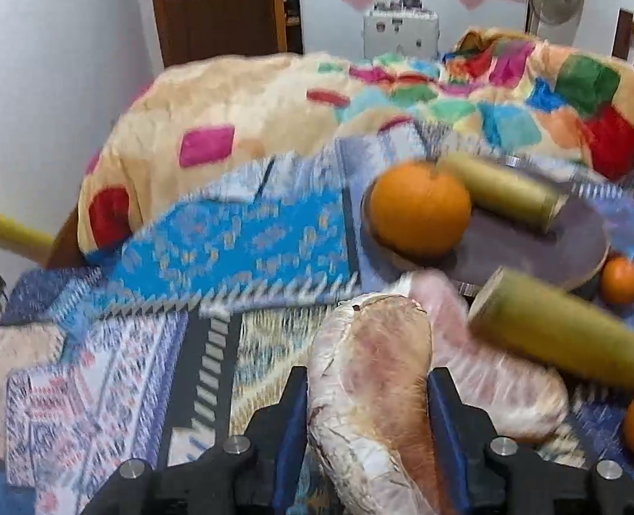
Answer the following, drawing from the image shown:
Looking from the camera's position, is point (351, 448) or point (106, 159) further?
point (106, 159)

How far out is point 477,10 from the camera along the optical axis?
5.218 feet

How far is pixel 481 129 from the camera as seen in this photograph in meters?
0.526

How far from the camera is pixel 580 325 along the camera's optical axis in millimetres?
134

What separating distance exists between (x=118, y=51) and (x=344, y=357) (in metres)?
2.473

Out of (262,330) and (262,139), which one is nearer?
(262,330)

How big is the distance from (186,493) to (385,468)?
51mm

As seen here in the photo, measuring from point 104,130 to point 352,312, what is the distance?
2.113 metres

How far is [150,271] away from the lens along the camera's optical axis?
27.7cm

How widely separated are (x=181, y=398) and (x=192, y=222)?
0.174 m

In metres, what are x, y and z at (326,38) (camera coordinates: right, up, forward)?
(0.008, 1.228, 1.752)

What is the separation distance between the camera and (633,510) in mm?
36

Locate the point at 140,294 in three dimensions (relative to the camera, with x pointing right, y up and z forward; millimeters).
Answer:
(-140, -26, 257)

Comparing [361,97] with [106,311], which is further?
[361,97]

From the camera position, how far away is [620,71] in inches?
17.85

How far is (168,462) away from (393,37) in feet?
5.836

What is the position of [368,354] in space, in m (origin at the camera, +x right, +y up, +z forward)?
(0.016, -0.030, 0.110)

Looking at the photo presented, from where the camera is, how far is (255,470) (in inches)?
2.73

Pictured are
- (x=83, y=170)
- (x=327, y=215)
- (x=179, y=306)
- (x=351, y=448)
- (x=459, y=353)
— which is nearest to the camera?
(x=351, y=448)

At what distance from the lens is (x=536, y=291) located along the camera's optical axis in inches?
5.73

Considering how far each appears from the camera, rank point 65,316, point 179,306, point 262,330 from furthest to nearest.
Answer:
point 65,316 → point 179,306 → point 262,330

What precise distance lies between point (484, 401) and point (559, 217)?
197 mm

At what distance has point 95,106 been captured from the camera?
61.30 inches
